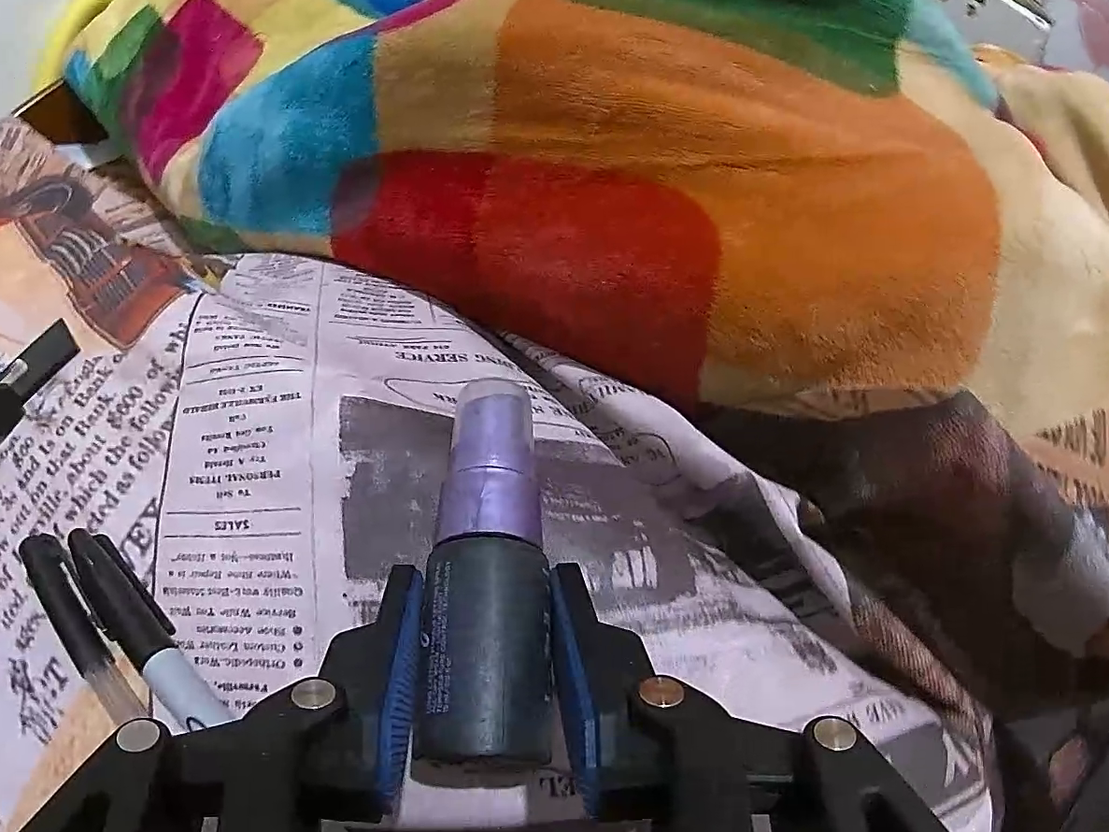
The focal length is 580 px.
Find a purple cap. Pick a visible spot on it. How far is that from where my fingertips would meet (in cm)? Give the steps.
Where the fingertips would meet: pixel (479, 601), depth ≈ 12.9 cm
Purple cap: pixel (490, 488), depth ≈ 12.1 cm
Forward = object depth - fingertip depth = 12.1 - 12.9 = -0.8 cm
Right of the fingertips ≈ 0.2 cm
Down from the fingertips ≈ -2.7 cm
Straight-line distance = √(forward² + right² + down²) = √((-0.8)² + 0.2² + (-2.7)²) = 2.8 cm
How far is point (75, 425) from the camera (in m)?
0.167
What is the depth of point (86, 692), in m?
0.121
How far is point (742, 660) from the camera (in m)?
0.121
